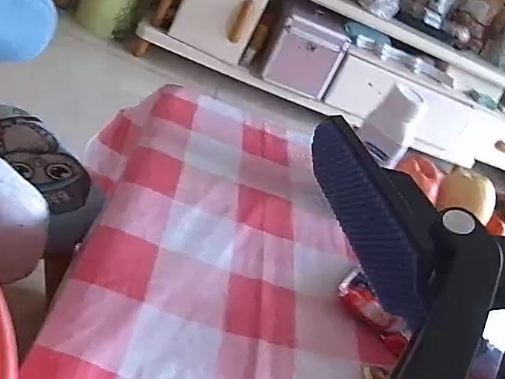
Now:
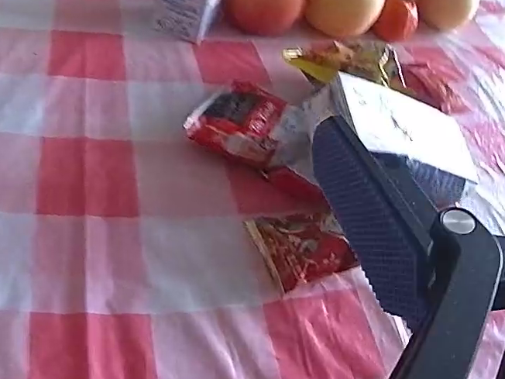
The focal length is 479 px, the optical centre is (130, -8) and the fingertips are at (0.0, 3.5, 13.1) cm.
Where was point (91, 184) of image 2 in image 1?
[264, 317]
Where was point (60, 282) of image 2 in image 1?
out of view
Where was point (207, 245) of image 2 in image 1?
[336, 378]
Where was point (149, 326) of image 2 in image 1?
out of view
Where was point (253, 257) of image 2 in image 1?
out of view
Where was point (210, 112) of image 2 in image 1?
[354, 282]
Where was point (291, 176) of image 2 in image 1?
[401, 340]
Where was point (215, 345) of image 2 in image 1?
out of view
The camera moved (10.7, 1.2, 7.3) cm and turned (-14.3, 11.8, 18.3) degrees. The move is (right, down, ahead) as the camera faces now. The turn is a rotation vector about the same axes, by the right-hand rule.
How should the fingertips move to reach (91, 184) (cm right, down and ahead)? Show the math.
In image 1: (264, 317)
Lens distortion: too large to triangulate
Depth by eye ≈ 25.0 cm
Right of the camera ≈ -2.2 cm
Down from the camera ≈ 10.6 cm
Offset = (right, down, depth) - fingertips = (-2.2, 10.6, 25.0) - (0.0, 3.5, 13.1) = (-2.2, 7.1, 11.9) cm
If I closed now, would that point be between the fingertips? no
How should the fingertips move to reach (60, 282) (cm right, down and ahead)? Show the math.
In image 1: out of view, so can't triangulate
Depth by eye ≈ 19.4 cm
Right of the camera ≈ -3.3 cm
Down from the camera ≈ 13.7 cm
Offset = (right, down, depth) - fingertips = (-3.3, 13.7, 19.4) - (0.0, 3.5, 13.1) = (-3.3, 10.2, 6.3) cm
If I closed now, would that point be between the fingertips? no
